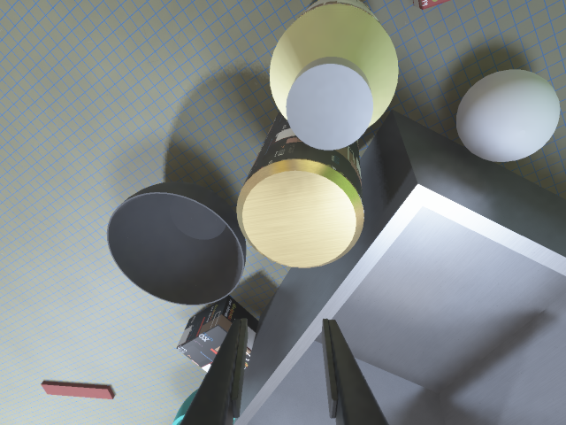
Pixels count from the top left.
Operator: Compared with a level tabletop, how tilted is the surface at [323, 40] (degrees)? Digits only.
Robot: 63
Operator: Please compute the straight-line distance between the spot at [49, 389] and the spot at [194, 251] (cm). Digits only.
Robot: 36.6
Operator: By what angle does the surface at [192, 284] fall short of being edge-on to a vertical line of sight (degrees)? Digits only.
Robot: 18
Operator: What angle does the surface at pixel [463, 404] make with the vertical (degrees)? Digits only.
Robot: 0
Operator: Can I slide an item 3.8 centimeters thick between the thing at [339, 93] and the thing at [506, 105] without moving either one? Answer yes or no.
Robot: Yes.
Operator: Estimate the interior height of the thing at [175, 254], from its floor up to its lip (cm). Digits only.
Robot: 5.7
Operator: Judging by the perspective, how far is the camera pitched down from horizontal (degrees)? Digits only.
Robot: 57
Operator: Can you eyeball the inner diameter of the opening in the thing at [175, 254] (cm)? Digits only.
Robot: 10.9
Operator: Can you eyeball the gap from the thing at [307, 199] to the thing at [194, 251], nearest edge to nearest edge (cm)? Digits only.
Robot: 4.1
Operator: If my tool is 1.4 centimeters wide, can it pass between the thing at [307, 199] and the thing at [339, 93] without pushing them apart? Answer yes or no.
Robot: No.
